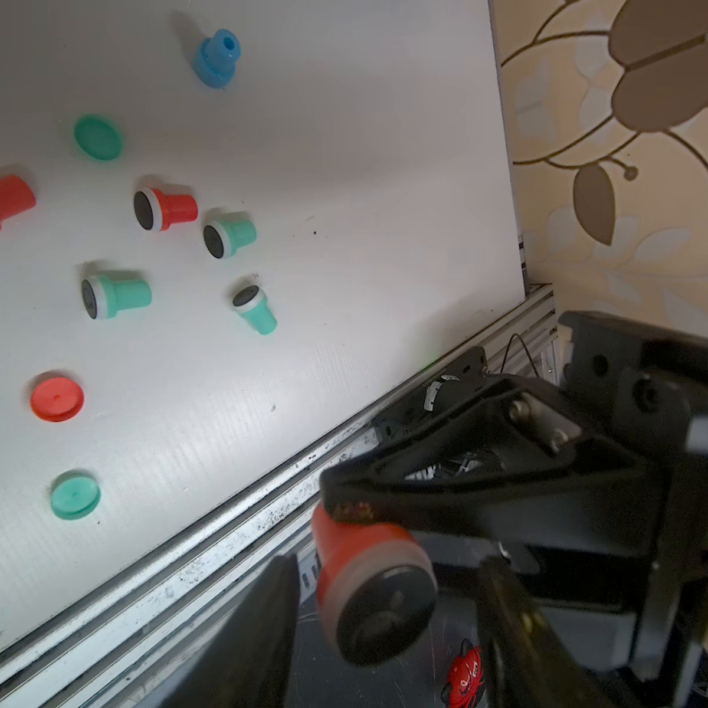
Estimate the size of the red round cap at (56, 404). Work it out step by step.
Real size: about 2.7 cm
Edge pixels: (56, 377), (56, 422)
Size in pixels = 422 - 377 = 45 px
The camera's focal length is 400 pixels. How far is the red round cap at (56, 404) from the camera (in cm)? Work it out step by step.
Distance from the camera = focal length * real size / size in pixels = 400 * 2.7 / 45 = 24.0 cm
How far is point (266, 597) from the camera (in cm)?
7.8
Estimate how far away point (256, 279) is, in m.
0.33
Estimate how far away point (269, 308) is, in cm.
32.1
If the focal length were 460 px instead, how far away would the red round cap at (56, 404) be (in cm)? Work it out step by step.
Distance from the camera = focal length * real size / size in pixels = 460 * 2.7 / 45 = 27.6 cm
